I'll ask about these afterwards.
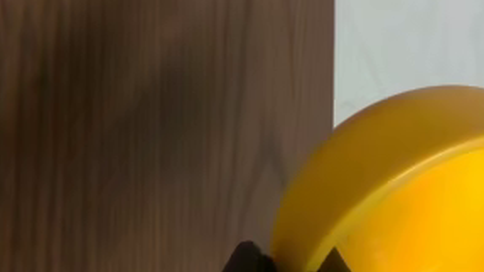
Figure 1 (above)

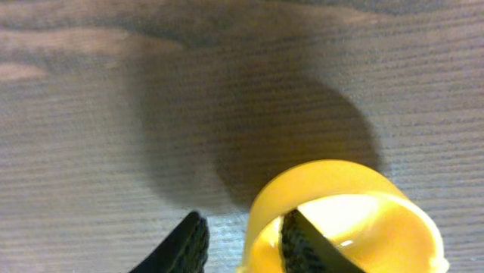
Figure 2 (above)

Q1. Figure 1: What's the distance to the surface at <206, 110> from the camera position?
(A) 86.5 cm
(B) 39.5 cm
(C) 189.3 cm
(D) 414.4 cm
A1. B

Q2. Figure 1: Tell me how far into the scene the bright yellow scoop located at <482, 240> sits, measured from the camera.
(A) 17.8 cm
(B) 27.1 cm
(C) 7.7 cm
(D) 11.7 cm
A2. D

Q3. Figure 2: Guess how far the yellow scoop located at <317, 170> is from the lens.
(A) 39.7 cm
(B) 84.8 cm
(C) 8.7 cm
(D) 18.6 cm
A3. C

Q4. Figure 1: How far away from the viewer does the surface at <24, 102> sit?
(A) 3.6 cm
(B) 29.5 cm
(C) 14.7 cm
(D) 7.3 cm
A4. B

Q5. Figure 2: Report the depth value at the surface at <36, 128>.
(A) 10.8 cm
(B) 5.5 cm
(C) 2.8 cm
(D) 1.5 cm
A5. A

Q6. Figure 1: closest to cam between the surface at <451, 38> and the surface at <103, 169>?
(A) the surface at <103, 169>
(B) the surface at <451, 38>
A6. A

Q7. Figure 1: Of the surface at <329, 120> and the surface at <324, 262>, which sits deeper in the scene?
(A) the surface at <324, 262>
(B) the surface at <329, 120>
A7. B

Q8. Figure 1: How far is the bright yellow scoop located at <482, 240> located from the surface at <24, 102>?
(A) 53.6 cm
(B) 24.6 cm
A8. B

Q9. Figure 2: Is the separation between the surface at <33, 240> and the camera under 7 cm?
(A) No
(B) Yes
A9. A

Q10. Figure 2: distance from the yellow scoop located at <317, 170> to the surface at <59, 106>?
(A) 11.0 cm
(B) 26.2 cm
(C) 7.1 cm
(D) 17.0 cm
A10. A

